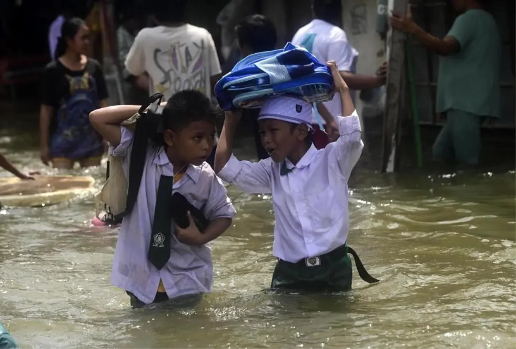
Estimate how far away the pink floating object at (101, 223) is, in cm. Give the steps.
Edges: (91, 219), (118, 225)
Physical size: about 22.1 cm
Size in pixels = sqrt((118 - 91)^2 + (225 - 219)^2) = 28 px
Focal length: about 1580 px
Depth = focal length * physical size / size in pixels = 1580 * 22.1 / 28 = 1247.1 cm
